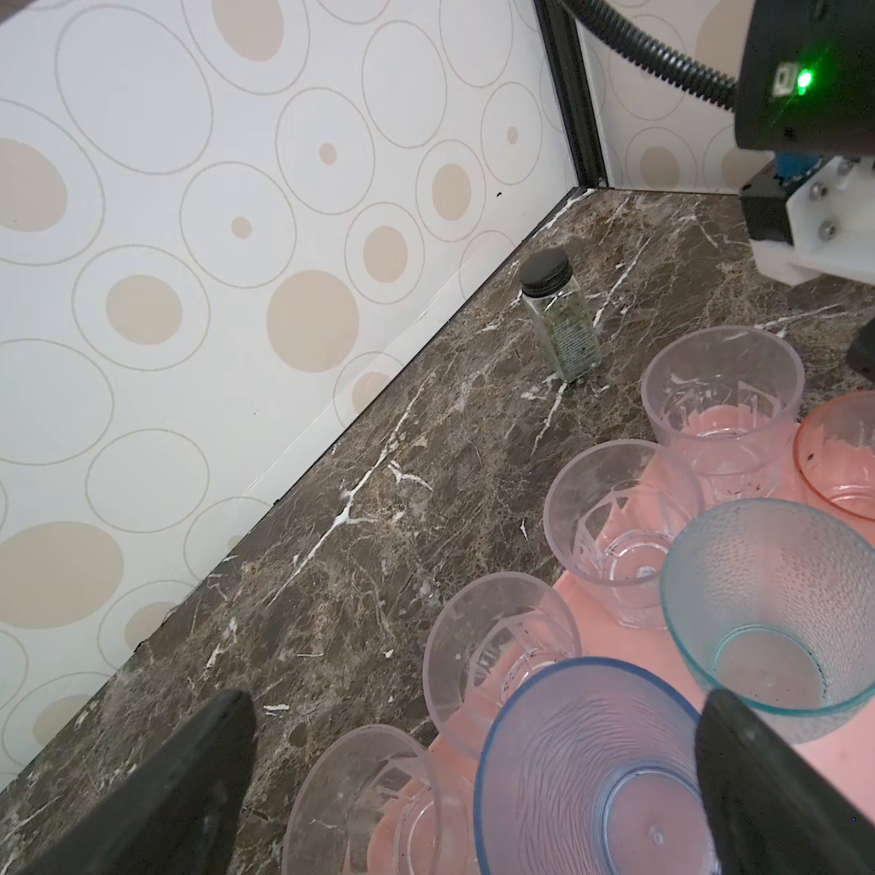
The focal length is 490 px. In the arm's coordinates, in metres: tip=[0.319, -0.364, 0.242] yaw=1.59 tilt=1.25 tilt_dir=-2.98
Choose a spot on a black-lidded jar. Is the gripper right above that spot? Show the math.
Black-lidded jar: pixel (555, 302)
Spot straight below the gripper: (654, 849)
Gap right in the image ≈ 0.018 m, ignoring height (the point only appears left of the landing spot because of the viewpoint)
Gap up in the image ≈ 0.322 m
Image right, in the arm's axes = (cos(yaw), sin(yaw)) = (cos(1.59), sin(1.59)) = (-0.019, 1.000)
Image up, in the arm's axes = (-sin(yaw), cos(yaw)) = (-1.000, -0.019)
Move = gap right * image right + gap up * image up = 0.018 * (-0.019, 1.000) + 0.322 * (-1.000, -0.019) = (-0.322, 0.012) m
New position = tip + move = (0.319, -0.364) + (-0.322, 0.012) = (-0.003, -0.352) m
Distance to move = sqrt((-0.322)^2 + 0.012^2) = 0.322 m
Lined up (within 0.02 m)? 0.322 >= 0.02, so no
